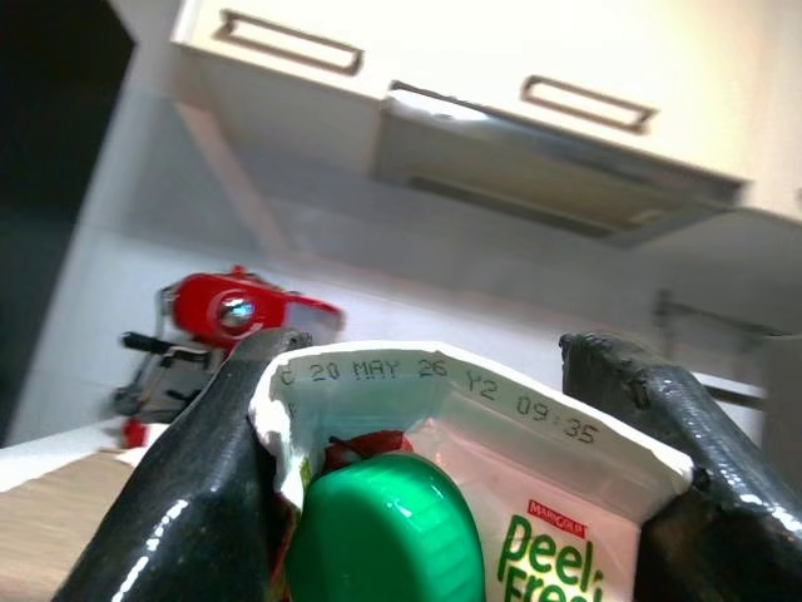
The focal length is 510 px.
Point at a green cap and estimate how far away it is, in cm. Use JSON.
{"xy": [385, 533], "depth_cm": 6.1}
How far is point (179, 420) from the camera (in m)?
0.064
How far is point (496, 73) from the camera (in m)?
0.751
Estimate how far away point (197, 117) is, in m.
0.983
